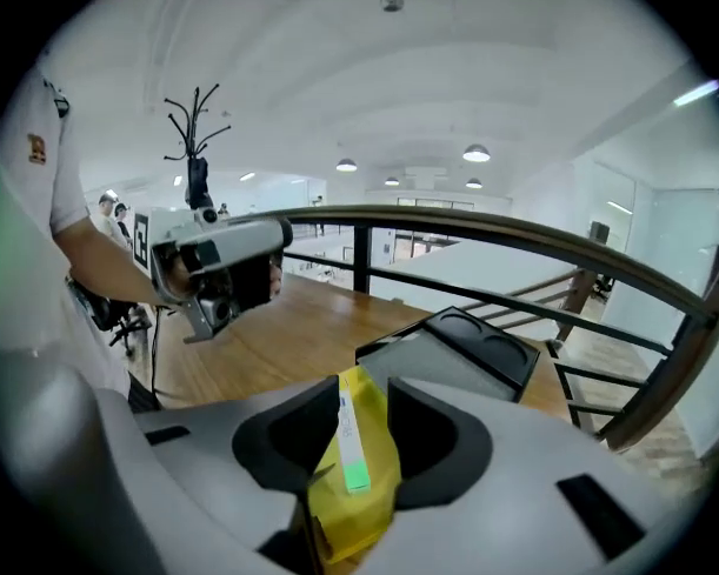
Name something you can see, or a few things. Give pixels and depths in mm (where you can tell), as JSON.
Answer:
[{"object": "yellow box", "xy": [360, 492]}, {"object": "dark railing", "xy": [511, 238], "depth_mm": 369}]

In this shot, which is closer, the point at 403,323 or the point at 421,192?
the point at 403,323

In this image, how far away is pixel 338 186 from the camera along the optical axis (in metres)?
6.797

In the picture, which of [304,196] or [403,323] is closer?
[403,323]

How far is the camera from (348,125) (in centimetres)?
381.6

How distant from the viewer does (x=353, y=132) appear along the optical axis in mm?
4117

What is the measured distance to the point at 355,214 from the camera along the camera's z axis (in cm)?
52.6

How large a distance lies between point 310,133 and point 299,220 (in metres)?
5.548

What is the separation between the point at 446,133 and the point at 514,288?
4.503 metres

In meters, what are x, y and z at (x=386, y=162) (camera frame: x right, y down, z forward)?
(0.968, -4.488, 5.633)

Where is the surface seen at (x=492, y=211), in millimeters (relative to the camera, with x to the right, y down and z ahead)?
(5111, -2962, 5643)

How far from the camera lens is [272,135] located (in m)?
4.000

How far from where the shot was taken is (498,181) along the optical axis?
4.951 metres

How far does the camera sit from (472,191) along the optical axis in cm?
590.0

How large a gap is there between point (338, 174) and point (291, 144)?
7.737ft

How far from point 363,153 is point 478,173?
4.054 metres

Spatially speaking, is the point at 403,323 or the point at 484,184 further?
the point at 484,184

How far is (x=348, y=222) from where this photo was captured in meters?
0.557
